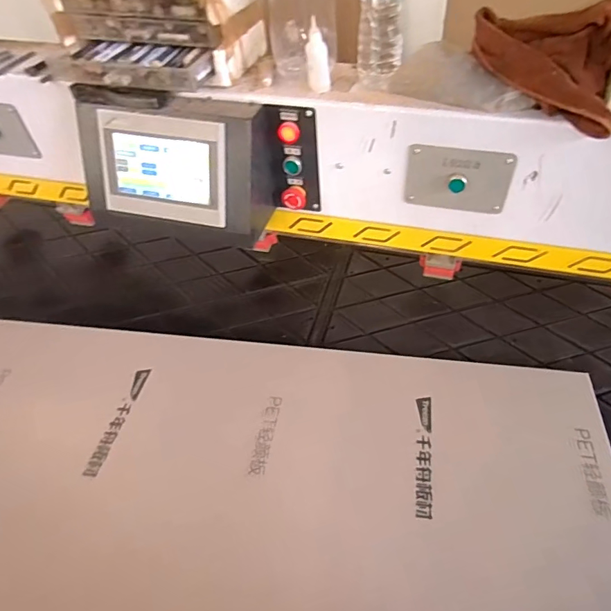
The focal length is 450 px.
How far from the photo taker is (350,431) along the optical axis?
77.2 cm

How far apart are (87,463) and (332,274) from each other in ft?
2.079

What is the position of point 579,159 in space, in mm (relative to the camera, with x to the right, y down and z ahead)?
(372, -197, 583)

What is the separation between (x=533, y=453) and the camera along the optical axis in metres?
0.729

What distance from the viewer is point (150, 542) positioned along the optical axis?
689 millimetres

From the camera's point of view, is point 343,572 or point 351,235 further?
point 351,235

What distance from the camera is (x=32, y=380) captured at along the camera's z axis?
911mm

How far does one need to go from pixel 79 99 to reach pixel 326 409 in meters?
0.637

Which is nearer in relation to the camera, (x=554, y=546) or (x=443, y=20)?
(x=554, y=546)

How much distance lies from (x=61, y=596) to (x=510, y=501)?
2.198ft

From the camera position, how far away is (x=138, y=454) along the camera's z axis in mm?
785

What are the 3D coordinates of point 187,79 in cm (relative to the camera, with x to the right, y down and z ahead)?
(-15.9, -30.9, 63.3)

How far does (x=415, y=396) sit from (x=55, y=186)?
82.3cm

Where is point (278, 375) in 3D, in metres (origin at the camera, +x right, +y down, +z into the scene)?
(-0.050, 0.138, 0.877)

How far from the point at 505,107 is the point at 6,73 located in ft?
2.557

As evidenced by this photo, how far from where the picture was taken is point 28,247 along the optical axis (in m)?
1.259

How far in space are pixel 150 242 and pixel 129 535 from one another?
2.492 ft

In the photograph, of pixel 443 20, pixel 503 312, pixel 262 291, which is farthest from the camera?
pixel 443 20

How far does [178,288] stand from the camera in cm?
109.1

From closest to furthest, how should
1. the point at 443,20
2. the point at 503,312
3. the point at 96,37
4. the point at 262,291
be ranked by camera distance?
the point at 96,37 → the point at 503,312 → the point at 262,291 → the point at 443,20

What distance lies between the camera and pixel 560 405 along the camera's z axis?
0.776m

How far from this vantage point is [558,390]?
0.798 metres

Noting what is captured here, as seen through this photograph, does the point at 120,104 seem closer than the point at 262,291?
Yes
